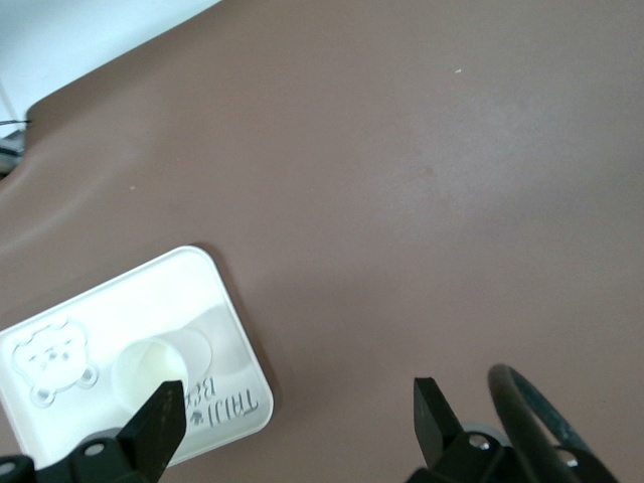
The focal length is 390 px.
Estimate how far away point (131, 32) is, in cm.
44.3
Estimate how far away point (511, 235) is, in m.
0.402
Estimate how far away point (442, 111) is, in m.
0.407
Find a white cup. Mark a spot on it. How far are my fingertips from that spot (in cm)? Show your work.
Where the fingertips would meet: pixel (298, 384), depth: about 16.4 cm
White cup: pixel (179, 354), depth: about 44.3 cm
Ahead = object depth - fingertip depth = 44.3 - 16.4 = 27.9 cm
Right of the fingertips: about -15.5 cm
Down from the fingertips: about 6.8 cm
Straight-line distance = sqrt(ahead^2 + right^2 + down^2) = sqrt(27.9^2 + (-15.5)^2 + 6.8^2) = 32.6 cm
